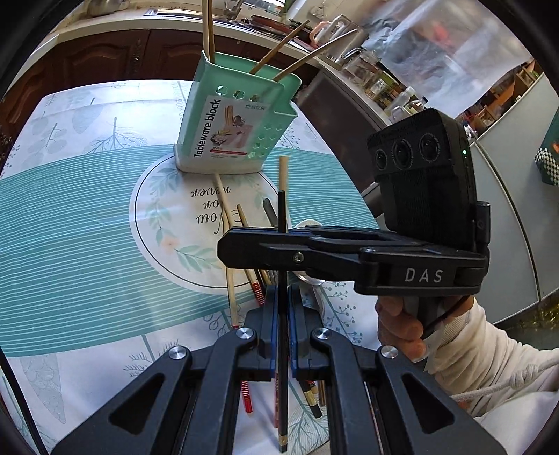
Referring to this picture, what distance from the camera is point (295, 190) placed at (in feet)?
1.09

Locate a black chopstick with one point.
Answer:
(282, 350)

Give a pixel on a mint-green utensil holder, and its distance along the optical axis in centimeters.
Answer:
[237, 129], 21.2 centimeters

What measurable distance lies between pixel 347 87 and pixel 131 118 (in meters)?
0.78

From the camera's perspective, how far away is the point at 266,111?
0.20 m

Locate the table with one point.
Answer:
(70, 224)

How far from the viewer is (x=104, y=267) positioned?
0.15 meters

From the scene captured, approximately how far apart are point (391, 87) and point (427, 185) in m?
1.00

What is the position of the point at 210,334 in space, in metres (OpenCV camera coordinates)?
(-0.062, 0.090, 0.178)

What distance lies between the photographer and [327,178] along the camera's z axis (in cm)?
39.9

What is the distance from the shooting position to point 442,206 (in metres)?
0.10

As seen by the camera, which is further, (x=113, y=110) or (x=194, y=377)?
(x=113, y=110)

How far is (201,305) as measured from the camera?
0.613ft

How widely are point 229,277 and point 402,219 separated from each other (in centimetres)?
16.6

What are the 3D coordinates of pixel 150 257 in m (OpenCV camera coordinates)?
(-0.123, 0.020, 0.182)

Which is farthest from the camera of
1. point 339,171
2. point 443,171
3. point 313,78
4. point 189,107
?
point 313,78

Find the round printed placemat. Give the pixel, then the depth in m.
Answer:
(164, 224), 0.204 m

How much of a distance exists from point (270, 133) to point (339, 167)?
0.824ft

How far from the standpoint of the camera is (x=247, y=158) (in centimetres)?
26.8

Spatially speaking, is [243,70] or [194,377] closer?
[194,377]

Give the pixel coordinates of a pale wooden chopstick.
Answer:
(283, 174)

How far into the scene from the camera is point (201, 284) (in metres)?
0.20
